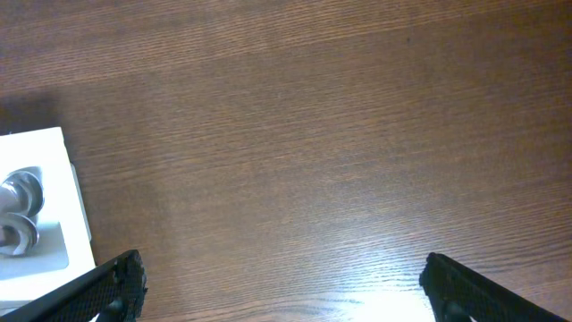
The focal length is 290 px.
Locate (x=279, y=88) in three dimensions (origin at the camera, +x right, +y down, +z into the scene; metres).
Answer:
(-0.004, -0.071, 0.290)

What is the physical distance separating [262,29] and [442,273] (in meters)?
0.268

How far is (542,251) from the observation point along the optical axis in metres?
0.309

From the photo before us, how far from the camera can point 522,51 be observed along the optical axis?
29.9 cm

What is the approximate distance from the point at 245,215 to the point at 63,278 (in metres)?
0.164

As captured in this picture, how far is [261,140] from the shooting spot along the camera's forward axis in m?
0.291

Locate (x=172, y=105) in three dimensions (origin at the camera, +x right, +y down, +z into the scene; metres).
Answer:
(-0.109, -0.054, 0.286)

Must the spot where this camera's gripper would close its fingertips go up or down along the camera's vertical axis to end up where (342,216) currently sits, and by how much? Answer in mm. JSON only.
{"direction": "down", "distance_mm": 23}

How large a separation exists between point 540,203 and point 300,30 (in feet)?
1.022

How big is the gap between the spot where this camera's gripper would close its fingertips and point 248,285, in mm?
225

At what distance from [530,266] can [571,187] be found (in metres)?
0.095

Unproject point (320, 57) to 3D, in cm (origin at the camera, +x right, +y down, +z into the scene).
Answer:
(3.7, -10.2, 29.0)

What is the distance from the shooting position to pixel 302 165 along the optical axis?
29.4 centimetres

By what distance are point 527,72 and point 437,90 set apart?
0.099 m

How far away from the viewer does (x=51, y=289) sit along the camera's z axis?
0.263 metres

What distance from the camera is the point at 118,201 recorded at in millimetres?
287

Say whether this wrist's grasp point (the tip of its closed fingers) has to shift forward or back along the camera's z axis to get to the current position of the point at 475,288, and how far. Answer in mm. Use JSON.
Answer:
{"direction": "back", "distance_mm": 24}

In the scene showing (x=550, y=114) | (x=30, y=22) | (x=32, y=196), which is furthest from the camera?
(x=550, y=114)

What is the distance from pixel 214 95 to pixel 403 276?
10.63 inches

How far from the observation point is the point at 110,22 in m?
0.280

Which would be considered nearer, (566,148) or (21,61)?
(21,61)

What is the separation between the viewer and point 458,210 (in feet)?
0.994

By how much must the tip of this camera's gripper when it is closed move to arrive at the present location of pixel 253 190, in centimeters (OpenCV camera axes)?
(-3.0, -0.4, 19.8)

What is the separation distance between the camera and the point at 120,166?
286mm

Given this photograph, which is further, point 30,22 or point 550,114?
point 550,114

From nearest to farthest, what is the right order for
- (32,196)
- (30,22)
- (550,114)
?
(32,196) < (30,22) < (550,114)
